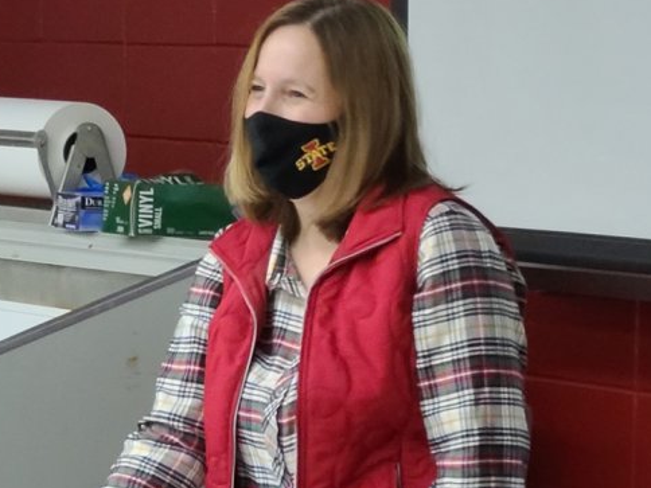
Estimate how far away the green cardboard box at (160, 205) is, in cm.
462.4
